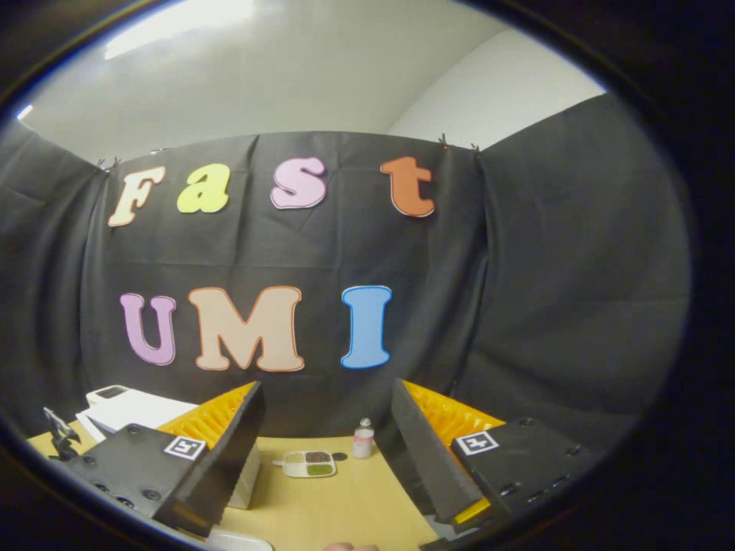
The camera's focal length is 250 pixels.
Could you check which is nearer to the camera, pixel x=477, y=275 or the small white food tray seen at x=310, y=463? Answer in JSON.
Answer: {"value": "small white food tray seen at x=310, y=463"}
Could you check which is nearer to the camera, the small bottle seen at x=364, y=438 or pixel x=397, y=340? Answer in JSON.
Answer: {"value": "small bottle seen at x=364, y=438"}
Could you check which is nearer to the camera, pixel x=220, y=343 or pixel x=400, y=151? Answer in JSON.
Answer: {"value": "pixel x=220, y=343"}
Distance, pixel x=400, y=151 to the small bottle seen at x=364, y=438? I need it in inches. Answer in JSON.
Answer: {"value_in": 44.4}
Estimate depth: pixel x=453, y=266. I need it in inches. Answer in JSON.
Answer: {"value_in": 31.8}
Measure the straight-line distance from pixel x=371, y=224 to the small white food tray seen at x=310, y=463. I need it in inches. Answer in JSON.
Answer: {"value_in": 34.8}
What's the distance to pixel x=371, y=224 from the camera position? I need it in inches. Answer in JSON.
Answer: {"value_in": 30.2}
